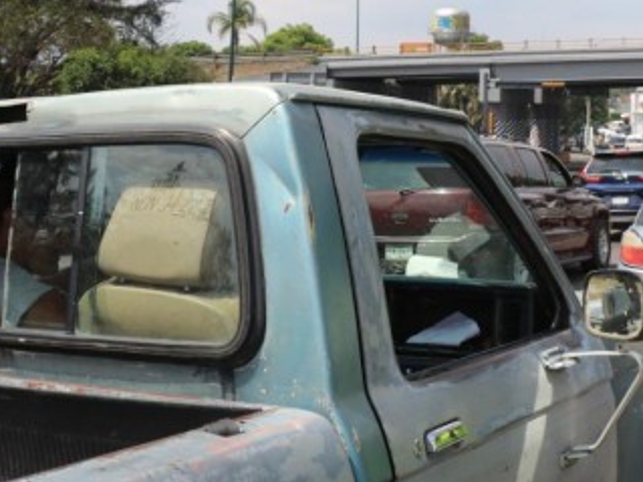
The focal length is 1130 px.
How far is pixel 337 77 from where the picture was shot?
63115 mm

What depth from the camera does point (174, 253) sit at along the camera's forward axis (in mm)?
2377

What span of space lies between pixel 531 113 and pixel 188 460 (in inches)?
2594

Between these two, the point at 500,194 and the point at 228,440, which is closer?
the point at 228,440

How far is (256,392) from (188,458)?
42cm

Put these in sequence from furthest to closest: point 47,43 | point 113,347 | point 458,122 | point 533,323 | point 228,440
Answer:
point 47,43 → point 533,323 → point 458,122 → point 113,347 → point 228,440

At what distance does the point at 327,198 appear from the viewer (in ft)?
7.39

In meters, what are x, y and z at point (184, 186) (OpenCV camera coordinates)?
(-0.29, -0.12, 2.38)

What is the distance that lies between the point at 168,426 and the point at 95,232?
0.49m

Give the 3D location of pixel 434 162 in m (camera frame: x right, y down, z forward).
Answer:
(0.33, -0.23, 3.23)

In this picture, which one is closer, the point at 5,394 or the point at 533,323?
the point at 5,394

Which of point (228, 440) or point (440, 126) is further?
point (440, 126)

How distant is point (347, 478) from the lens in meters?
2.03

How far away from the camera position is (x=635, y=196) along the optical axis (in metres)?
19.3

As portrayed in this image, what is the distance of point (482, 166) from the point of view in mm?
2947

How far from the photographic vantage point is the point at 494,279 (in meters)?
3.59

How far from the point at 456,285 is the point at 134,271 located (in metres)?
1.55

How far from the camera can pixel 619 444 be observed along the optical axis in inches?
125

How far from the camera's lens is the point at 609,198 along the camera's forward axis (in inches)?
761

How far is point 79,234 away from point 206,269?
1.30 ft

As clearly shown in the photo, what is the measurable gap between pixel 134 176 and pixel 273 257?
0.44 meters

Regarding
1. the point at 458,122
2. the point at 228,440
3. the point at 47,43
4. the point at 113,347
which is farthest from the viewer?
the point at 47,43

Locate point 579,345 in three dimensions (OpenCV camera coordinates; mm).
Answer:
(702, 284, 3071)
